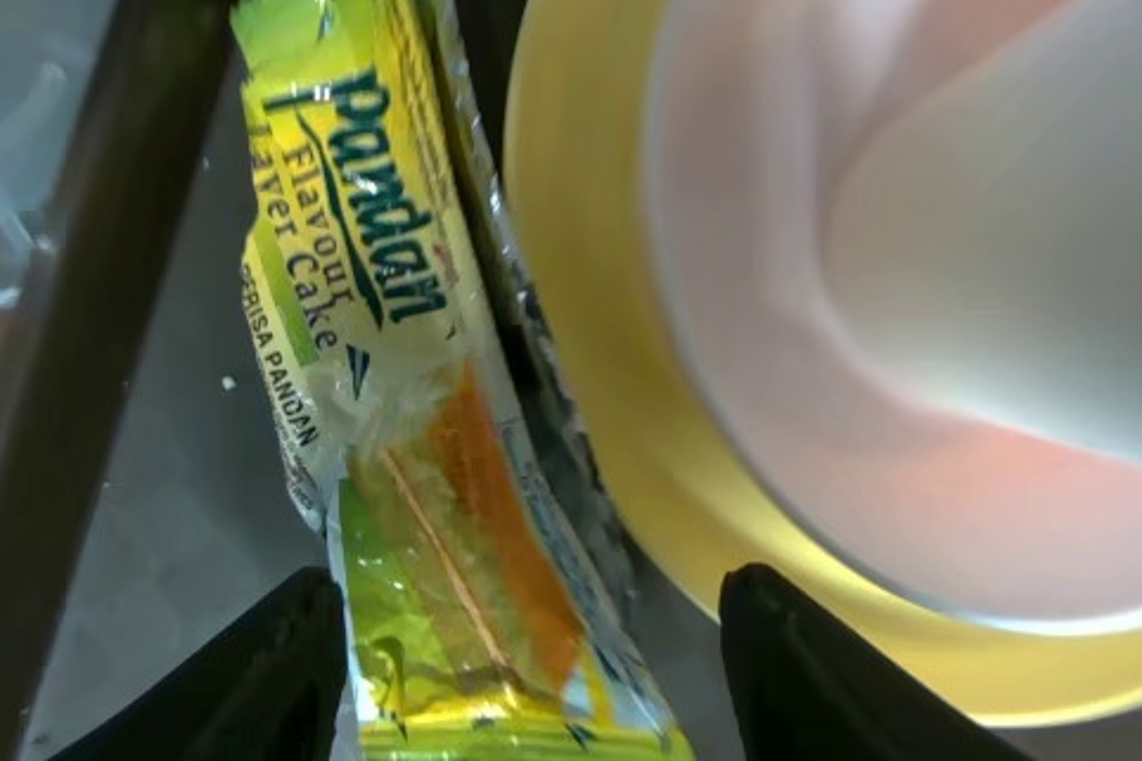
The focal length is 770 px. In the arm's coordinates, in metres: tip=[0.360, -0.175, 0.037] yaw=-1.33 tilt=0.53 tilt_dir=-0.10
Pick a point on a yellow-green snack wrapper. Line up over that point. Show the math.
Yellow-green snack wrapper: at (498, 674)
Spot straight below the gripper: (495, 567)
Offset right in the picture ~ 0.001 m
Offset up in the picture ~ -0.017 m
Picture right, in the arm's axes = (cos(yaw), sin(yaw)) = (cos(-1.33), sin(-1.33)) = (0.238, -0.971)
Picture up, in the arm's axes = (-sin(yaw), cos(yaw)) = (0.971, 0.238)
Move = offset right * picture right + offset up * picture up = 0.001 * (0.238, -0.971) + (-0.017) * (0.971, 0.238) = (-0.016, -0.005) m
Goal = tip + move = (0.360, -0.175) + (-0.016, -0.005) = (0.344, -0.180) m
Distance to move = sqrt((-0.016)**2 + (-0.005)**2) = 0.017 m
Lined up already (within 0.02 m)? 0.017 < 0.02, so yes
